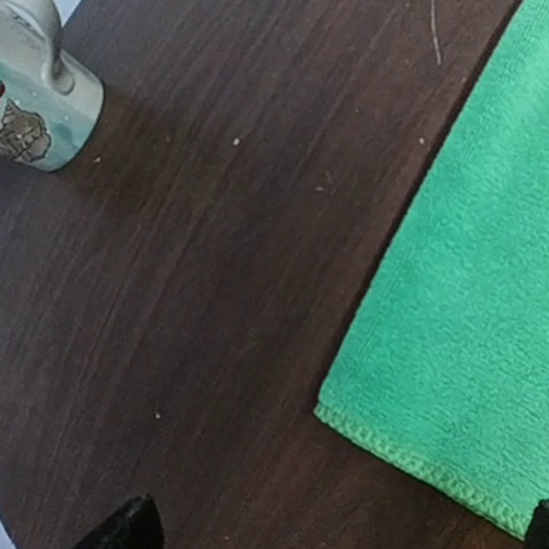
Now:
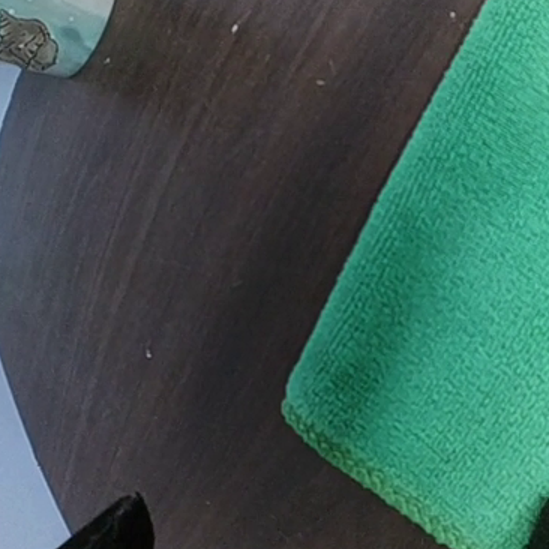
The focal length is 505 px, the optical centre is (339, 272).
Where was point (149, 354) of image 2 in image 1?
[158, 415]
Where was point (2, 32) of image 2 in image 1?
[5, 120]
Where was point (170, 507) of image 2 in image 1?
out of view
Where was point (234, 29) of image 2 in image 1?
[236, 142]
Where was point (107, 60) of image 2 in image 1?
[97, 159]
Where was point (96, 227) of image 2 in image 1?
[92, 307]
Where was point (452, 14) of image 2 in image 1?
[421, 140]
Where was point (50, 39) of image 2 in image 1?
[45, 134]
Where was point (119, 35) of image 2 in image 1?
[109, 137]
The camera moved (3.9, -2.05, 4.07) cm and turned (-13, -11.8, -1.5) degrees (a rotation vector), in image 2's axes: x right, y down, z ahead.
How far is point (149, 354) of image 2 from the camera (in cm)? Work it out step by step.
Match in image 1: (158, 415)
Lens distortion: too large to triangulate
Depth ≈ 18.7 cm
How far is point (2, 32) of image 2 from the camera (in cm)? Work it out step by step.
Match in image 1: (5, 120)
Lens distortion: too large to triangulate
Depth ≈ 20.5 cm
